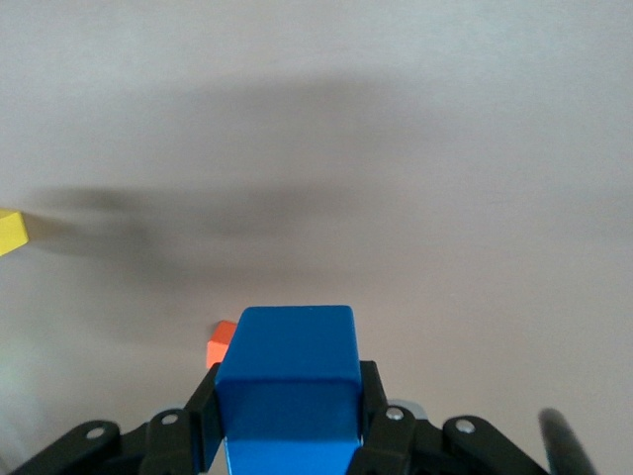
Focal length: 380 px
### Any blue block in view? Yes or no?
Yes

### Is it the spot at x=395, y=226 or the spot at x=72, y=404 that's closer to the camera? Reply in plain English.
That's the spot at x=395, y=226.

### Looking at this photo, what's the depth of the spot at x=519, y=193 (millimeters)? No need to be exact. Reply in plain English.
Maybe 421 mm.

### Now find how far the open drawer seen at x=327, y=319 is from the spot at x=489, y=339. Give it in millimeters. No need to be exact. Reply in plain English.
The camera can't see the open drawer from here.

